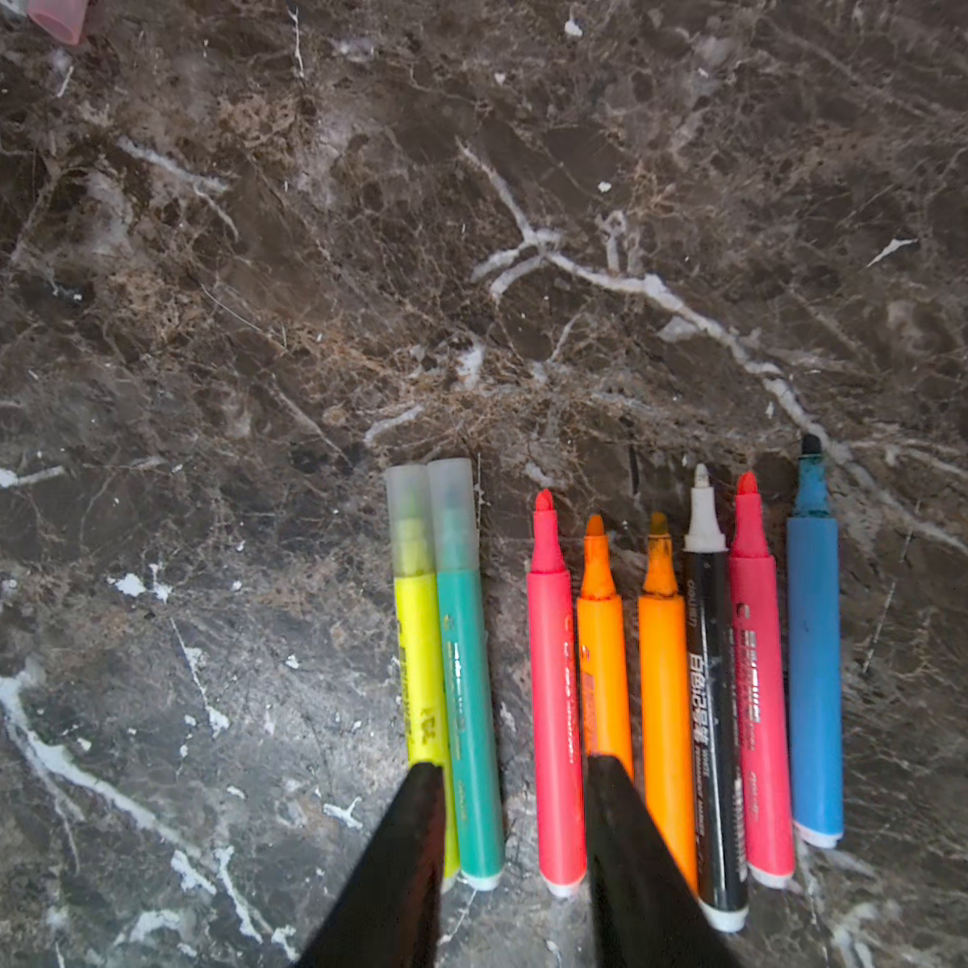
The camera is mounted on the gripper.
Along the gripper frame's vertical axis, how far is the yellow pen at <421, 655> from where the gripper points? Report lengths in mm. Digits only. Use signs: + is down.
40
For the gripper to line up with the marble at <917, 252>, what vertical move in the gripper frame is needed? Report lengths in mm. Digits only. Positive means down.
-70
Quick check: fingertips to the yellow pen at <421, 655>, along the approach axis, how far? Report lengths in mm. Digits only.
74
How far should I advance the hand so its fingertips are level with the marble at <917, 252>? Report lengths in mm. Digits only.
141
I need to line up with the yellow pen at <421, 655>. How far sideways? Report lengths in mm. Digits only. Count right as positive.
-32
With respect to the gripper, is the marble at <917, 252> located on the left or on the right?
right
